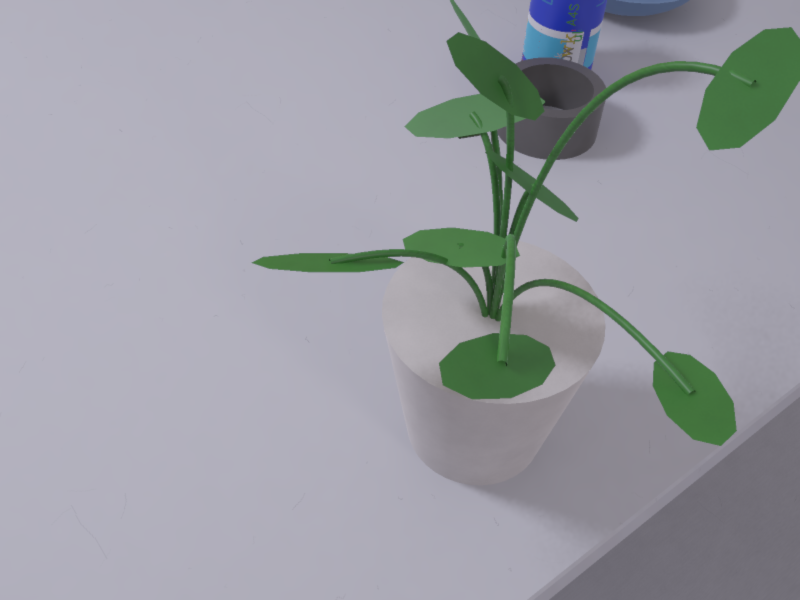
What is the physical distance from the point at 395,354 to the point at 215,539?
0.171m

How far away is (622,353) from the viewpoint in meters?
0.663

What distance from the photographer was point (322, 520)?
1.838ft

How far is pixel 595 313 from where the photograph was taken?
1.726 feet

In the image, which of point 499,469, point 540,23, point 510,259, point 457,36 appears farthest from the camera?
point 540,23

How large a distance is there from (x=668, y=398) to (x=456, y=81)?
606mm

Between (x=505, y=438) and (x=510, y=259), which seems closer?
(x=510, y=259)

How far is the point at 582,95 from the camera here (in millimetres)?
847

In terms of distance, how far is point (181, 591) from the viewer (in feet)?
1.723

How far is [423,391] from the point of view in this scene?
501 mm

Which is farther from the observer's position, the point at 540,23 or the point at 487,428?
the point at 540,23

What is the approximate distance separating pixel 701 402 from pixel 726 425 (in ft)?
0.066

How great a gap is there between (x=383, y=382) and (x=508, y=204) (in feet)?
0.724

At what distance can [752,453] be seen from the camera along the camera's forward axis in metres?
1.318

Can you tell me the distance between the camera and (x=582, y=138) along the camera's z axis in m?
0.812

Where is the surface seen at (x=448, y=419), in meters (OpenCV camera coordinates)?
(0.029, 0.070, 0.510)

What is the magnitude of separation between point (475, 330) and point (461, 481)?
0.123m

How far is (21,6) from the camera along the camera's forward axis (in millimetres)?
975

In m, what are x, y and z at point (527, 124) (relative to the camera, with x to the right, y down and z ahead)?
(0.118, -0.162, 0.800)

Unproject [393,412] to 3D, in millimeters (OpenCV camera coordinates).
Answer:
(-5, 80, 619)

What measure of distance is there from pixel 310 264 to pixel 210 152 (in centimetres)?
41.8

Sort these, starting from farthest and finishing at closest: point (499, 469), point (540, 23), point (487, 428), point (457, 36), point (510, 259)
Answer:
1. point (540, 23)
2. point (499, 469)
3. point (487, 428)
4. point (457, 36)
5. point (510, 259)

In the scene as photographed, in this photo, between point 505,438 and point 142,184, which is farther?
point 142,184
